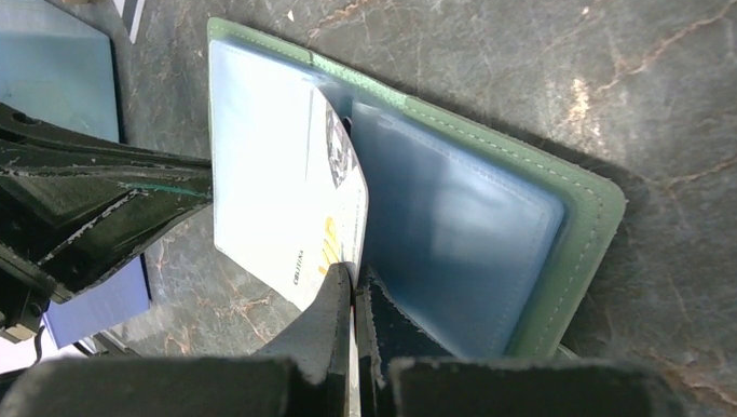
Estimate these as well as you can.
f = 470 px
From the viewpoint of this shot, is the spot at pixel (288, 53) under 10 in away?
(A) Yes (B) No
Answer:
A
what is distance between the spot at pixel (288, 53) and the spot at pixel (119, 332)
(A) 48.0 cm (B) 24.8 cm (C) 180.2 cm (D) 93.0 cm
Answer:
A
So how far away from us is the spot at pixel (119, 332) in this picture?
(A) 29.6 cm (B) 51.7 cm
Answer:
B
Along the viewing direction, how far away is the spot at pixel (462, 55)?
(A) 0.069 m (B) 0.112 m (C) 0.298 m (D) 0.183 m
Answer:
B
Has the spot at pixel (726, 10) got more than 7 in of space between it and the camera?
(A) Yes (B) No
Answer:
B
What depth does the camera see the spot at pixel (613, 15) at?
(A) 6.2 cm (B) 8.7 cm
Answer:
B
